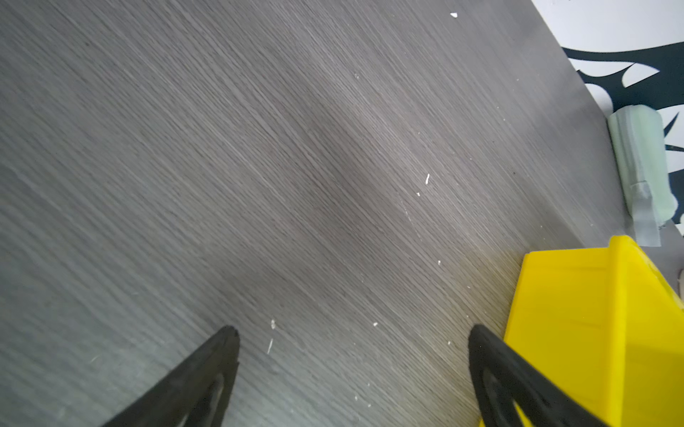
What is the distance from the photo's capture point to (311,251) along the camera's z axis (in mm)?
153

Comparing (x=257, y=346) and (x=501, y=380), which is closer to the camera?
(x=501, y=380)

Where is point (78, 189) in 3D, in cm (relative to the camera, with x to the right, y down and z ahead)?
(-12.6, -0.9, 11.3)

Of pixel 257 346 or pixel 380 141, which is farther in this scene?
pixel 380 141

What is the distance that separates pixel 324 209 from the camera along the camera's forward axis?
16.2cm

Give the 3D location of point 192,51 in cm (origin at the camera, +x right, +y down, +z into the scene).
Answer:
(-9.4, -9.0, 14.7)

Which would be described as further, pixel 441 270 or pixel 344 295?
pixel 441 270

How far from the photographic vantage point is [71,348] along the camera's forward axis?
4.02 inches

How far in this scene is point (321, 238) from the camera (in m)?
0.157

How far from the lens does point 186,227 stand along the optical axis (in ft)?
0.419

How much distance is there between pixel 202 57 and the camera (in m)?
0.148

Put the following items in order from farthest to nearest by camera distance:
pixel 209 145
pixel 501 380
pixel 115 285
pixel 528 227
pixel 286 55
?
pixel 528 227 > pixel 286 55 > pixel 209 145 > pixel 115 285 > pixel 501 380

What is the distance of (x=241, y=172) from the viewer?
14.5cm

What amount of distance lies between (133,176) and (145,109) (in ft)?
0.120

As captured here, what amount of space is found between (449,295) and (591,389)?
0.088 metres

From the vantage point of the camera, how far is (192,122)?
13.9 cm

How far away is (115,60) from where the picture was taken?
0.130 meters

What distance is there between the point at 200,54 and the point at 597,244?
18.37 inches

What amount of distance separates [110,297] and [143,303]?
0.51 inches

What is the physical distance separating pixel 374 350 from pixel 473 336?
85 mm

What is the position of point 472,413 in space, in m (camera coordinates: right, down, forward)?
(0.097, 0.146, 0.181)

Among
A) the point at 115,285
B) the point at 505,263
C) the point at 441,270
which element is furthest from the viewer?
the point at 505,263

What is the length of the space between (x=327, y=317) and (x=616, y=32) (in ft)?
1.876
